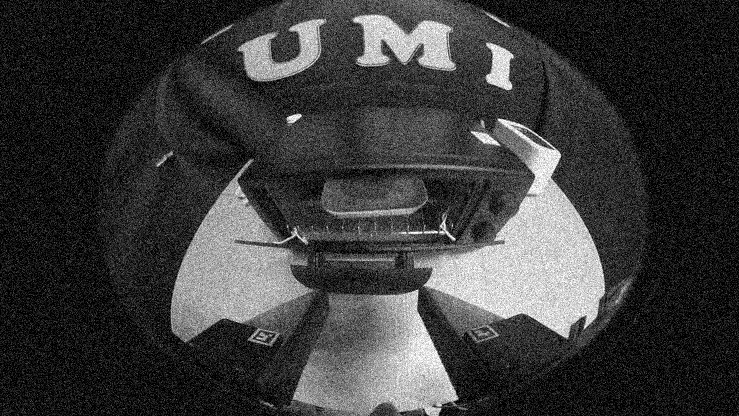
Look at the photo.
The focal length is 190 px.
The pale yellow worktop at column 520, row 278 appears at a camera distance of 0.243 m.
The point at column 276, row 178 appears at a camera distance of 0.163 m.
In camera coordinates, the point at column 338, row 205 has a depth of 0.266 m.
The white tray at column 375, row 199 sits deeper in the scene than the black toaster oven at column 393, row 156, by 0.108 m.
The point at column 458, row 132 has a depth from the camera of 0.208 m.
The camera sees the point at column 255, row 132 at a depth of 0.589 m.
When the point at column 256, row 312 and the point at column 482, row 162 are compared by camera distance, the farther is the point at column 256, row 312.
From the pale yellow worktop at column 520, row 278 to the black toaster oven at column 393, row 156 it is 0.317 m.
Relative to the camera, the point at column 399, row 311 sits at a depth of 0.236 m.
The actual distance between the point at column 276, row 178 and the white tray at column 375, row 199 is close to 0.148 m.
